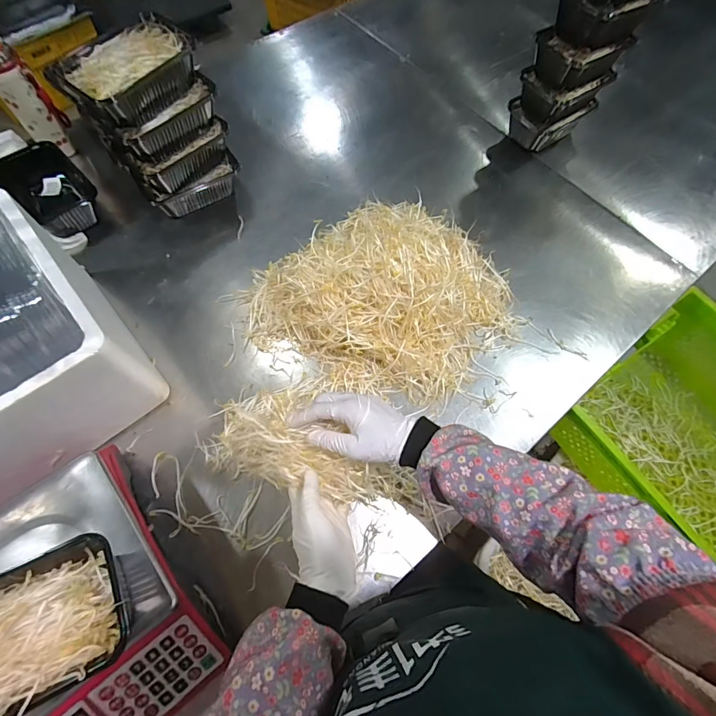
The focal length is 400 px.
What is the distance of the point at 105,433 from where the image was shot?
0.572 metres

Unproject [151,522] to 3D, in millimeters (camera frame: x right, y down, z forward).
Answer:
(-292, 233, 560)

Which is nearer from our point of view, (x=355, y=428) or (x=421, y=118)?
(x=355, y=428)

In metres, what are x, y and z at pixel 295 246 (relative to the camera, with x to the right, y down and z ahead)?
(-0.117, -0.208, 0.739)

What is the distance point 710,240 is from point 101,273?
1.180 metres

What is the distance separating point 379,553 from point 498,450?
10.24 inches

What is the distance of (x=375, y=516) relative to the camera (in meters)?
0.570

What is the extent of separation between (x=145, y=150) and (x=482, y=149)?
2.174 ft

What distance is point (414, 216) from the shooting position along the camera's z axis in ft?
2.366

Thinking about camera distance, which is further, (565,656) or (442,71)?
(442,71)

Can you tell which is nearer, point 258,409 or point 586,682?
point 586,682

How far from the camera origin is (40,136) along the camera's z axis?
76.8 centimetres

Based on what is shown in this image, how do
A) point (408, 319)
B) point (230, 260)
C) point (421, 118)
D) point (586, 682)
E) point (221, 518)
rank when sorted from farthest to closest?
point (421, 118) → point (230, 260) → point (408, 319) → point (221, 518) → point (586, 682)

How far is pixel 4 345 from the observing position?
41.7 cm

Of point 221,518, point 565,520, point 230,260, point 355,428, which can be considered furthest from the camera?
point 230,260

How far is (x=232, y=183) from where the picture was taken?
786mm

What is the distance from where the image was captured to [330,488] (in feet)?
1.528

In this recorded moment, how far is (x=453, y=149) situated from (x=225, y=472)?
0.802m

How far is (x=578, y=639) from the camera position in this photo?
267mm

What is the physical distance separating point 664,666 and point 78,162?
115.3 cm

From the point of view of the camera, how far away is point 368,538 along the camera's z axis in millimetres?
558

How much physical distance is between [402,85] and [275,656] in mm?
1129

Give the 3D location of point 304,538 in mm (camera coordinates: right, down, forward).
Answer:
(-52, 175, 383)
